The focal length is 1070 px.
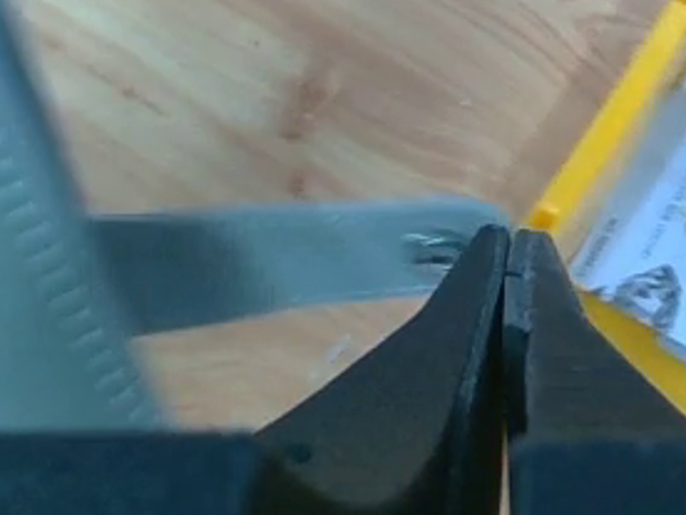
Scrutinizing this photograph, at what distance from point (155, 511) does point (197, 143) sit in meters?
0.39

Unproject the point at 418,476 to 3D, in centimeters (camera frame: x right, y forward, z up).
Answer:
(0.5, 7.1, -1.4)

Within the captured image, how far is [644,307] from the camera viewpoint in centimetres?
36.3

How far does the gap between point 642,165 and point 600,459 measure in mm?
360

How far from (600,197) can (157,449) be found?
0.32 metres

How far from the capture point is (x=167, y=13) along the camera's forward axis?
0.43 m

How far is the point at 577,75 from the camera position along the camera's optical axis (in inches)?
15.80

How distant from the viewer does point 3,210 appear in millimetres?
124

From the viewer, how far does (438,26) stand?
0.41 metres

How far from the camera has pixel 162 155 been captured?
42.0 centimetres

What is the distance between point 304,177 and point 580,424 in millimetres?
332

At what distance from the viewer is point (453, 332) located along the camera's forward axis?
0.10 m

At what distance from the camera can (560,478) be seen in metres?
0.03

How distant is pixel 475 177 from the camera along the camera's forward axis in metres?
0.40

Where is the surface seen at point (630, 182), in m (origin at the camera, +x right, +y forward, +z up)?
(0.104, 0.377, 0.026)

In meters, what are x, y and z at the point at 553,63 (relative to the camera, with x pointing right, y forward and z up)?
(0.081, 0.404, 0.075)
